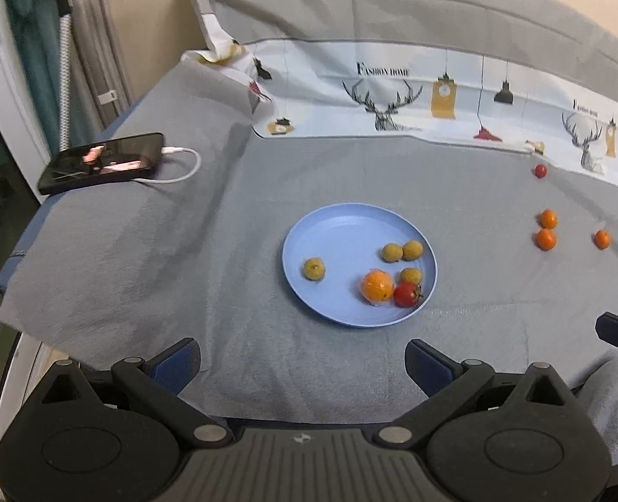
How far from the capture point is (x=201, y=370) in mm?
311

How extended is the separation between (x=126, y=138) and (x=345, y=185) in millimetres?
342

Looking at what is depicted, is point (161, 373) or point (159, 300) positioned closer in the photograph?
point (161, 373)

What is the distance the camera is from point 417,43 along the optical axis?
0.56 metres

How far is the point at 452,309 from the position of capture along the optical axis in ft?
1.18

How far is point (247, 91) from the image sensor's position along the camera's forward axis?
480 mm

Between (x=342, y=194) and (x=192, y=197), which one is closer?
(x=192, y=197)

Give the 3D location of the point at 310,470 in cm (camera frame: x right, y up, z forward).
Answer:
(0.0, -3.8, 4.5)

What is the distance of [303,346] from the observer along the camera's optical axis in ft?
1.09

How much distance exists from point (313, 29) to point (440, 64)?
0.29 meters

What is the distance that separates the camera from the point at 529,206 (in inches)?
19.17

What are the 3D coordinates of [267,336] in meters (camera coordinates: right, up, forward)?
(-0.046, -0.095, 0.338)

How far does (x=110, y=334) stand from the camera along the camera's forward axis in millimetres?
215

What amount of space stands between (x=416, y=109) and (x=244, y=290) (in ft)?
1.93

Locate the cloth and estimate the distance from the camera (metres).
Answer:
(187,279), 0.340 metres

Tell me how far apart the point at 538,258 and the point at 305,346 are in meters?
0.39

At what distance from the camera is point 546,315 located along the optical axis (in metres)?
0.34

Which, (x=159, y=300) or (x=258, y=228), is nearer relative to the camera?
(x=159, y=300)
